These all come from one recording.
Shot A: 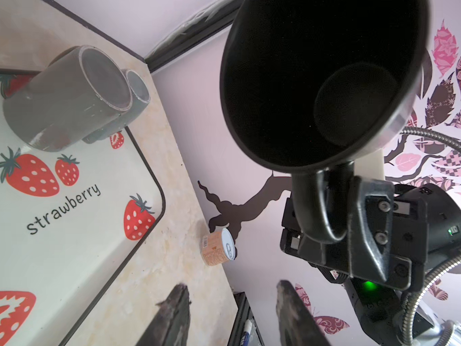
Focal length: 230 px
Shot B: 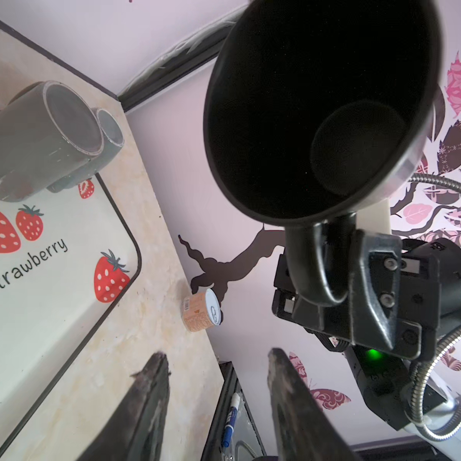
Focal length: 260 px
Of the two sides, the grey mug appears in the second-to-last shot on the left.
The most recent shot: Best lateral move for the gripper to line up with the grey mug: left.
